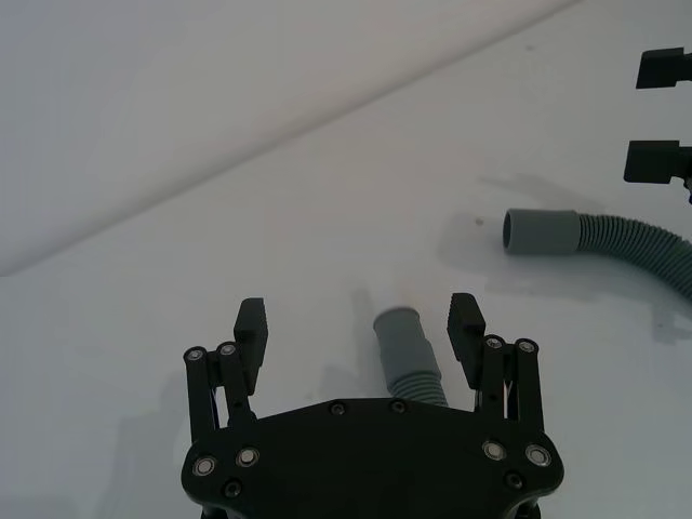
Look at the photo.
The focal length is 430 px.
The range from the camera to the plain grey open socket at pixel (510, 228) is 278 mm.
Looking through the camera, point (244, 222) is about 319 mm away.
The camera sees point (476, 98) at a depth of 416 mm.
Between point (515, 180) and point (628, 316), the one lying at greater depth is point (515, 180).
The range from the camera to point (234, 357) is 145 mm.
By my estimate, point (504, 162) is 350 mm from the camera.
Relative to the camera, point (208, 303) sits at a depth of 273 mm.
